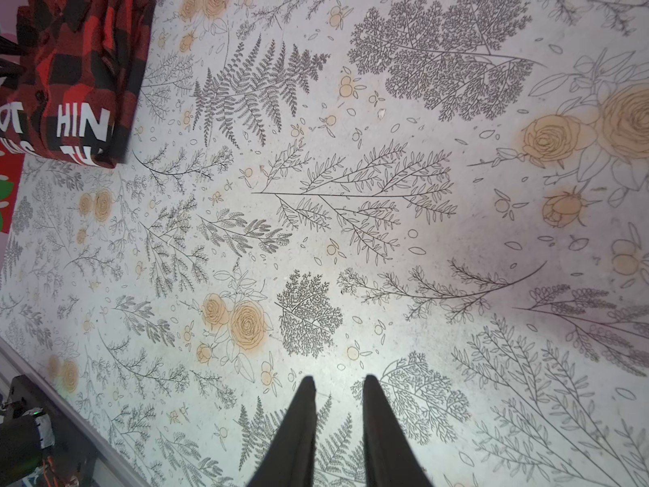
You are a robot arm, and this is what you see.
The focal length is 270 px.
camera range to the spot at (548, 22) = 15.4 cm
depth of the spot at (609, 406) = 13.4 cm
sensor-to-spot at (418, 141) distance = 18.6 cm
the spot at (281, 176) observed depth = 23.7 cm
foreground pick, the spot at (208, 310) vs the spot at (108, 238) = The spot at (208, 310)
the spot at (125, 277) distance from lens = 32.6 cm
